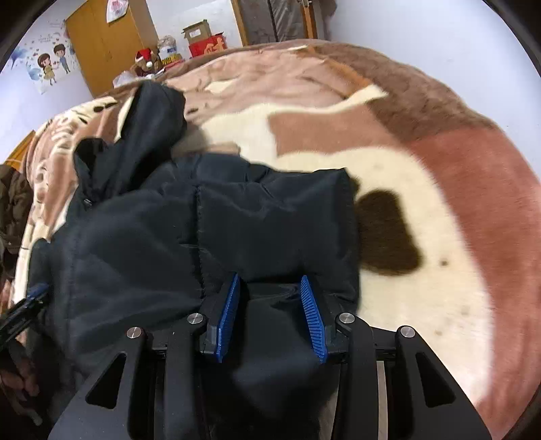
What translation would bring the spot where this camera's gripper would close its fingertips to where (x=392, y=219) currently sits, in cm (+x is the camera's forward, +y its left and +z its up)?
(1.4, -9.6, 4.3)

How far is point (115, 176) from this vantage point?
0.20 m

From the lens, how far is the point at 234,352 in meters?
0.09

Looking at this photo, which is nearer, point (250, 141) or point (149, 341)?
point (149, 341)

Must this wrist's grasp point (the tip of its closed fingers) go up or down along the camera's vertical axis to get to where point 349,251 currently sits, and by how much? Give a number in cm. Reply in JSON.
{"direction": "up", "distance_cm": 2.1}

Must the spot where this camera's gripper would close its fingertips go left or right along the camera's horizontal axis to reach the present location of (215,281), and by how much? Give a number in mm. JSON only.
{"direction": "left", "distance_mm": 33}

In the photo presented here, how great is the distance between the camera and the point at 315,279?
10.7 cm

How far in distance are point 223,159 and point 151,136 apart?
95 mm

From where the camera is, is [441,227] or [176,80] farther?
[176,80]

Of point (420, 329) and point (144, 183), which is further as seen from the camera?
point (144, 183)

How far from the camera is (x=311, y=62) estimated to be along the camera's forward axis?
0.42 metres

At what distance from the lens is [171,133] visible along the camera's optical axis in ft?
0.65

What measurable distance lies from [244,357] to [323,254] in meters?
0.07

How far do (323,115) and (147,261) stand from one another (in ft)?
0.91

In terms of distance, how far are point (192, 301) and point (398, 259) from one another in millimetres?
140

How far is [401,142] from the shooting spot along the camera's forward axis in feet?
0.59

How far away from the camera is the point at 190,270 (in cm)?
12.0

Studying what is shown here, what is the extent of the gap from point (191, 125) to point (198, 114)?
2.04 inches

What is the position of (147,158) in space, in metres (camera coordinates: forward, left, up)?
(0.185, 0.129, 0.073)

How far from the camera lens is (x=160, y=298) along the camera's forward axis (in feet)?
0.35

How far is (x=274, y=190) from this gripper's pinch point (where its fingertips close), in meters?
0.06

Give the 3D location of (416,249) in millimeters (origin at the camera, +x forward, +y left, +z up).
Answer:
(123, -107, -16)

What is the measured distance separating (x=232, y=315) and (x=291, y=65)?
2.018 feet

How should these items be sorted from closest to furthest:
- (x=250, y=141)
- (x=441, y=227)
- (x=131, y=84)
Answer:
(x=441, y=227) < (x=250, y=141) < (x=131, y=84)

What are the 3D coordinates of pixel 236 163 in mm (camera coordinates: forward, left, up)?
(170, 28, 54)

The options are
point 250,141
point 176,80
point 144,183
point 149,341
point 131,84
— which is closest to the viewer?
point 149,341

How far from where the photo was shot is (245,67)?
47.9 centimetres
